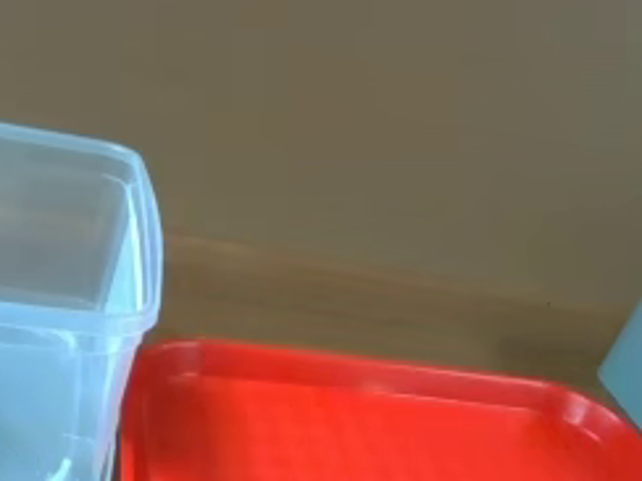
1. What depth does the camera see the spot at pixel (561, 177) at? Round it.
0.67m.
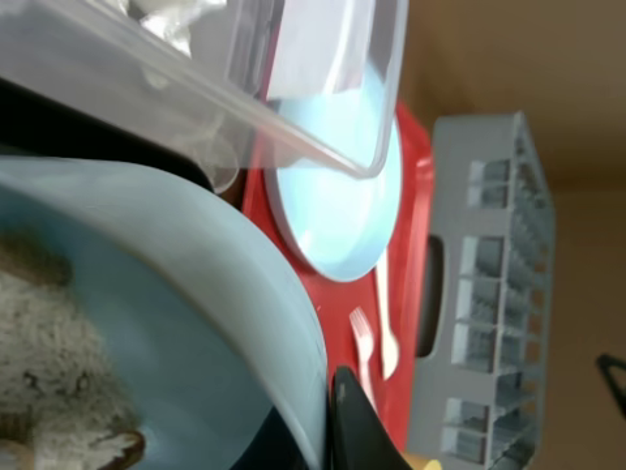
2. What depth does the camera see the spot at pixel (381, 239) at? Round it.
0.39m.
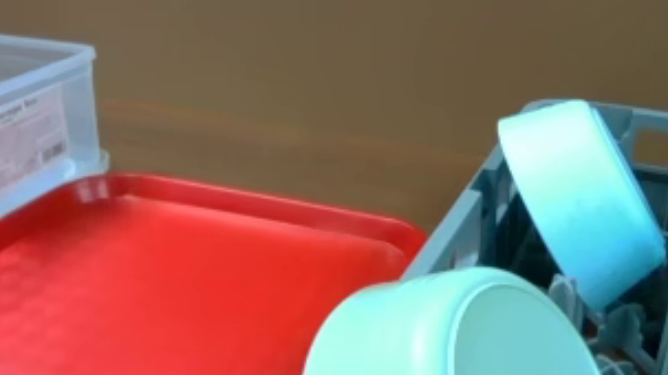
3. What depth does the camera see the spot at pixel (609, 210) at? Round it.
0.33m.
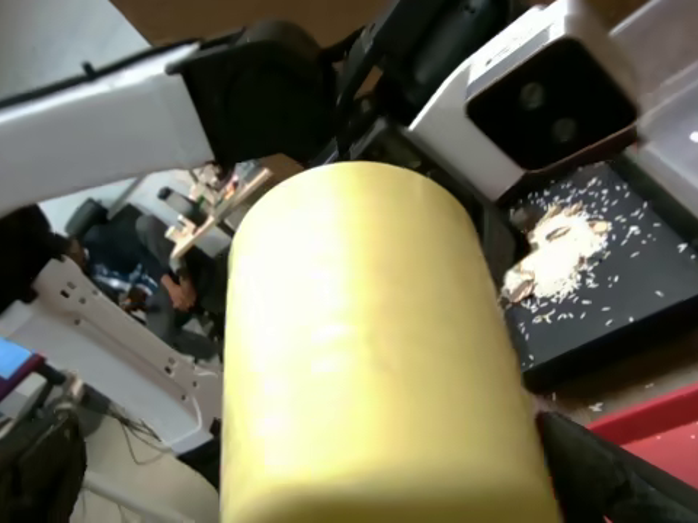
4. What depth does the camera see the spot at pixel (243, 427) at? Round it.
0.08m.
